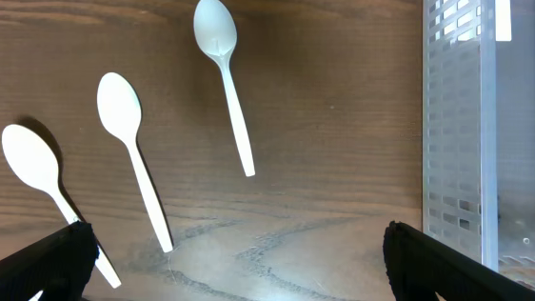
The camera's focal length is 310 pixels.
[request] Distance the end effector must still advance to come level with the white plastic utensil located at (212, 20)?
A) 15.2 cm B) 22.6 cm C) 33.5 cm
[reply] B)
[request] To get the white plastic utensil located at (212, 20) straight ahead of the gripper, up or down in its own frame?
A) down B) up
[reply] B)
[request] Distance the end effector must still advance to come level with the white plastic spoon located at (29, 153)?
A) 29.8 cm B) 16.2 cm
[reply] B)
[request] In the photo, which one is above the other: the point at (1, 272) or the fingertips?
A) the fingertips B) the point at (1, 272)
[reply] A)
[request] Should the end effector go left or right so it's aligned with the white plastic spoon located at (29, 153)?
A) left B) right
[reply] A)
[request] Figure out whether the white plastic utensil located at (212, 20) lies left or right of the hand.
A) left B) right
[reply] A)
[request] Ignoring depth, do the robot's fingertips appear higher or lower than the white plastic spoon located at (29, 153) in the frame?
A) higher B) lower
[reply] B)
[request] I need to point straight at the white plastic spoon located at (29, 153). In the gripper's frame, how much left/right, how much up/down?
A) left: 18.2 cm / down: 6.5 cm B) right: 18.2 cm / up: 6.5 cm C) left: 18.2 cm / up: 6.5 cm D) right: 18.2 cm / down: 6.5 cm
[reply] A)
